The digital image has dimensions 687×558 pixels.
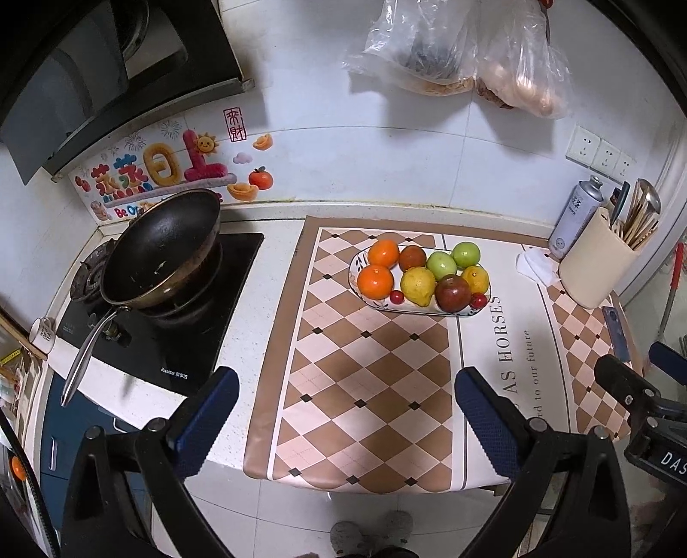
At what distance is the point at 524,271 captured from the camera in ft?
1.638

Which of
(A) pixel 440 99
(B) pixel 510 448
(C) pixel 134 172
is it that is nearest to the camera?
(B) pixel 510 448

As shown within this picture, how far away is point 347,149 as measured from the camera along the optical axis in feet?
1.588

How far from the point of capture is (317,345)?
1.422 feet

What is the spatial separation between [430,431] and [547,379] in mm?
251

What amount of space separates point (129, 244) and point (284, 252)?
0.389m

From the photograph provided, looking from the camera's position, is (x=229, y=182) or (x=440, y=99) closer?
(x=440, y=99)

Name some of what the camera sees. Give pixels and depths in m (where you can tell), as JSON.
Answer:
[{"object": "oval patterned plate", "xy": [355, 266]}, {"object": "black wok", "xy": [160, 251], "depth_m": 0.500}, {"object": "cream utensil holder", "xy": [597, 262]}]

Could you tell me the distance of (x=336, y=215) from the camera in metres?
0.617

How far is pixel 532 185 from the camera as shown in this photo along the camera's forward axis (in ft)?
1.539

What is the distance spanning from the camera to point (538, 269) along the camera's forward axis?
0.484 meters

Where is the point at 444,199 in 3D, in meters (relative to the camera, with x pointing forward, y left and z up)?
(0.556, -0.231, 0.214)

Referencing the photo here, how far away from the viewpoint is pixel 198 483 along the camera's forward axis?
0.840m

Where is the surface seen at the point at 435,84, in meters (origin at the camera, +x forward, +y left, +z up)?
(0.310, -0.146, 0.335)

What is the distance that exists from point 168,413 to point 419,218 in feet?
2.227

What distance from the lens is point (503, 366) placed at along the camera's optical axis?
38.6 centimetres

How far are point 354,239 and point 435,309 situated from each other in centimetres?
24.1

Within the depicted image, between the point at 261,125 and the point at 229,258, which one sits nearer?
the point at 261,125
